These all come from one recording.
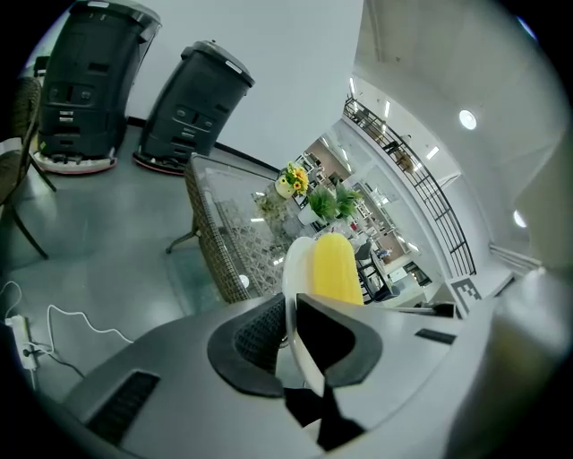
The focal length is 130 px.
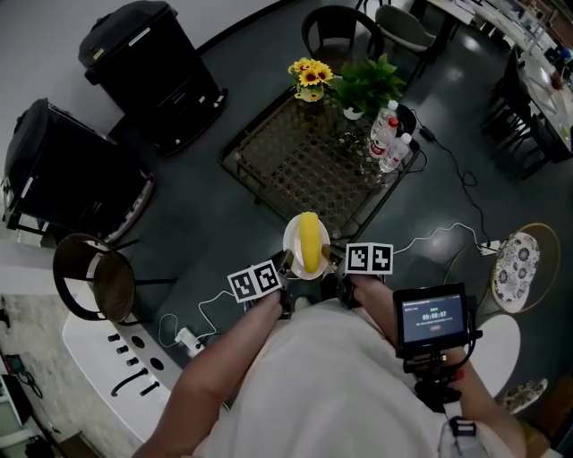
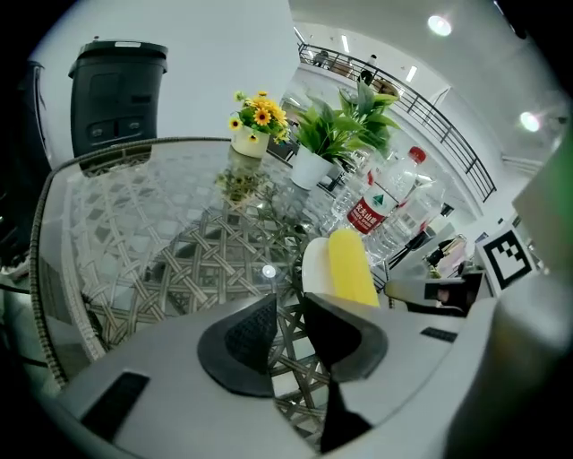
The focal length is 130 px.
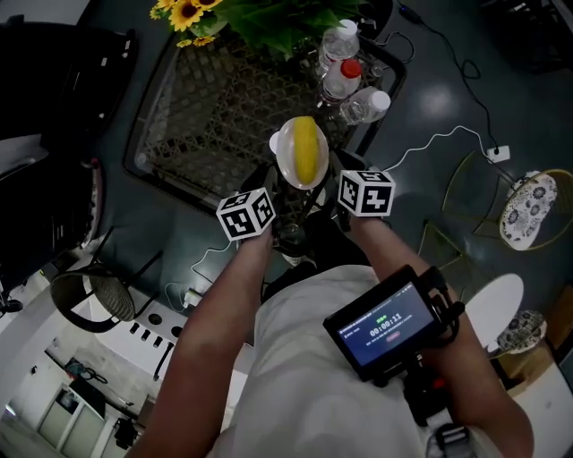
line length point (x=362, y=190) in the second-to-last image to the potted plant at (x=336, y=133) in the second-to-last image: 0.141 m
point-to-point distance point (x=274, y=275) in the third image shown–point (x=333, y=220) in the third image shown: 0.215 m
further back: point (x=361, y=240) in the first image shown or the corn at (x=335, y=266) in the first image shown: point (x=361, y=240) in the first image shown
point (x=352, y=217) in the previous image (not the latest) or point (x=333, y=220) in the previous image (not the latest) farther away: point (x=333, y=220) in the previous image (not the latest)
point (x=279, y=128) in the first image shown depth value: 2.120 m
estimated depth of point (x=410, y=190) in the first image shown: 3.323 m
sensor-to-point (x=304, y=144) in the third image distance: 0.278 m
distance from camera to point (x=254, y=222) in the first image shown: 0.447 m
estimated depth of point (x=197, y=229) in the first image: 0.573 m
